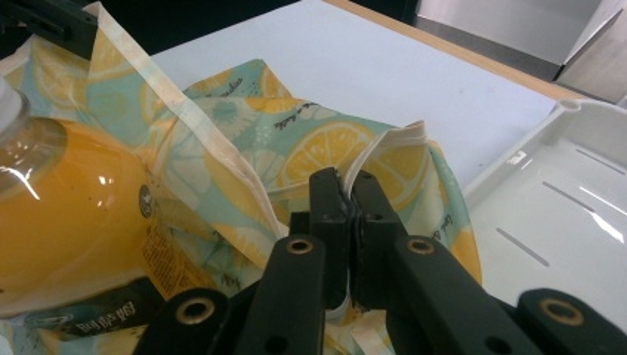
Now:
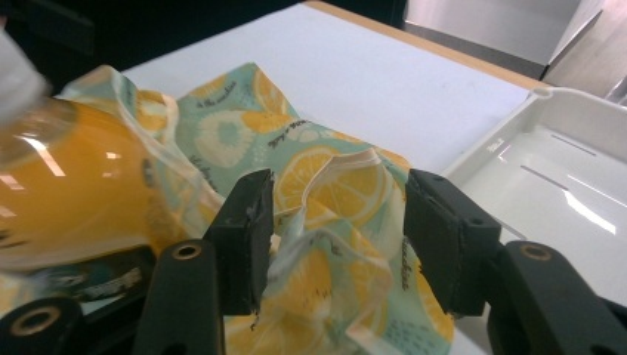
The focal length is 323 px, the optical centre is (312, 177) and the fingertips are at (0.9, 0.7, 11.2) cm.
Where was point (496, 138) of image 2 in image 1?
[518, 151]
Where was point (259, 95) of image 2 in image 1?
[266, 94]
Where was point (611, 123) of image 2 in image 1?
out of view
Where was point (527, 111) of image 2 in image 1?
[552, 124]
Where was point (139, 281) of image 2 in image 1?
[133, 315]
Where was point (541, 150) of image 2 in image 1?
[565, 165]
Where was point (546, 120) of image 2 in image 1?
[571, 134]
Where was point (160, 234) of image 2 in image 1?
[158, 263]
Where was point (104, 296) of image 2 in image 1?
[97, 329]
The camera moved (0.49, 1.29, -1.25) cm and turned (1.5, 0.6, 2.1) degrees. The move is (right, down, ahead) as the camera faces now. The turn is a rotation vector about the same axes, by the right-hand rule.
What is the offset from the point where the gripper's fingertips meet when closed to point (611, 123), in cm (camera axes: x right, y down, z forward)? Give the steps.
In image 1: out of view, so can't triangulate
Depth by eye ≈ 25.0 cm
Right of the camera ≈ 23.4 cm
Down from the camera ≈ -4.2 cm
From the fingertips = (right, down, depth) - fingertips = (23.4, -4.2, 25.0) - (0.9, 0.7, 11.2) = (22.5, -4.9, 13.8) cm
Would the fingertips close on that exact spot? no
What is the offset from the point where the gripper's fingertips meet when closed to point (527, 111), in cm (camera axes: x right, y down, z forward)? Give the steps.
In image 1: (552, 124)
Lens distortion: small
Without the rotation = (552, 124) rotated by (-1.5, -0.6, -2.1) degrees = (544, 124)
Disparity in x = 544 - 527 = 17 px
Pixels from centre = 544 - 312 = 232 px
Depth = (focal length * move right - pixels from centre * move ahead) / disparity = (323 * 0.49 - 232 * (-1.25)) / 17 = (158.27 - (-290)) / 17 = 448.27 / 17 = 26.4 cm
Right of the camera = (x - centre x) * depth / focal length = (527 - 312) * 26.4 / 323 = 17.6 cm
Down from the camera = (y - centre y) * depth / focal length = (111 - 177) * 26.4 / 323 = -5.4 cm
From the fingertips = (right, down, depth) - fingertips = (17.6, -5.4, 26.4) - (0.9, 0.7, 11.2) = (16.7, -6.1, 15.2) cm
Would the fingertips close on that exact spot? no
